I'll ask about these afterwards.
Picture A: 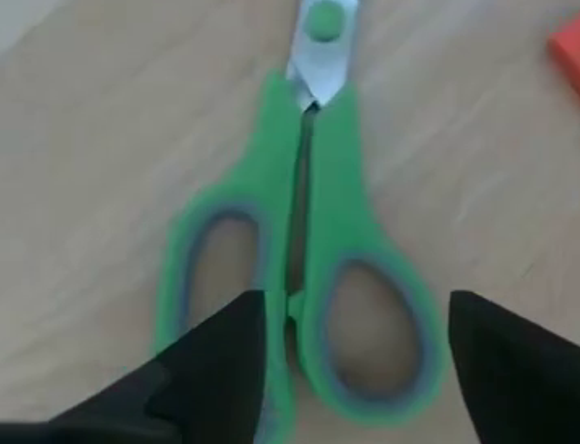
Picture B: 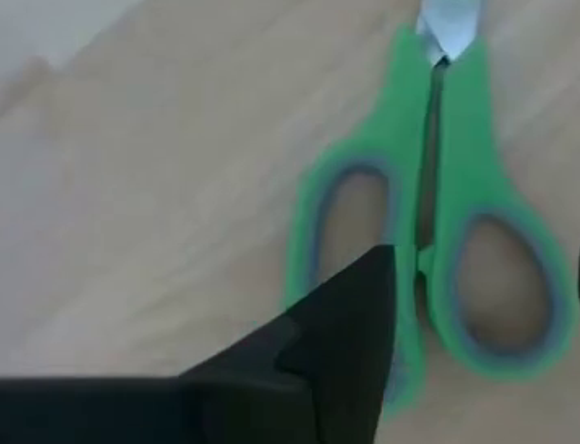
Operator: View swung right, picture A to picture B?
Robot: No.
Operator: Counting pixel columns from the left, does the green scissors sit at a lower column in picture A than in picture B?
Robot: Yes.
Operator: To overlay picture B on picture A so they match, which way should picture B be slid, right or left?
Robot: Left.
